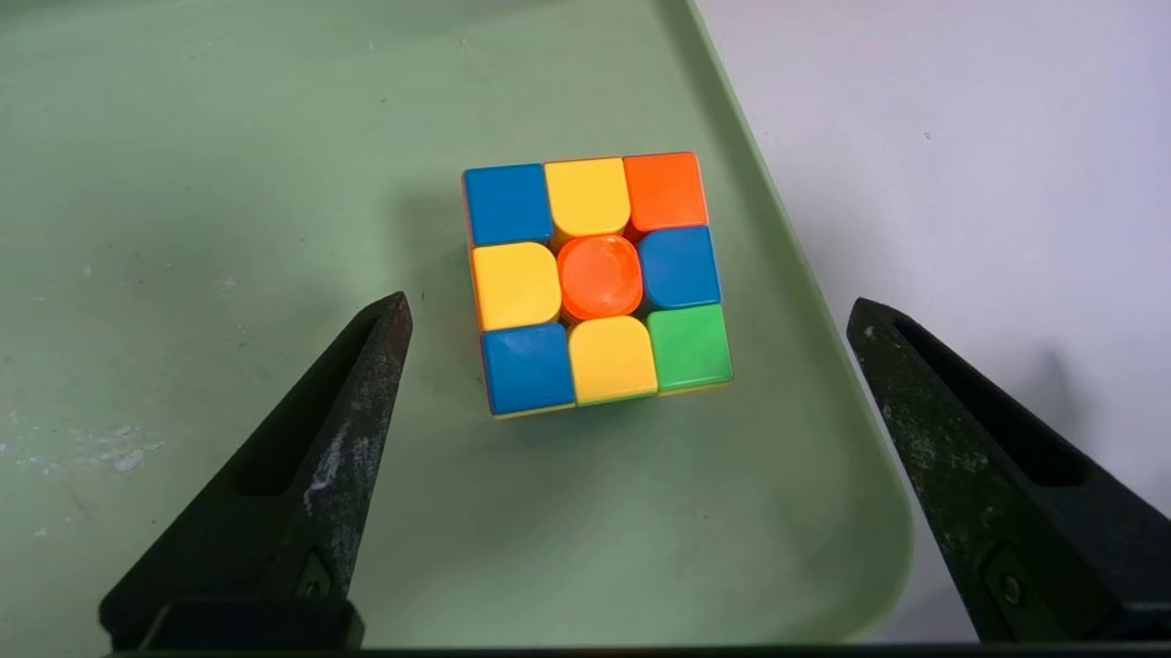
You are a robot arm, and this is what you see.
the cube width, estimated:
5.6 cm
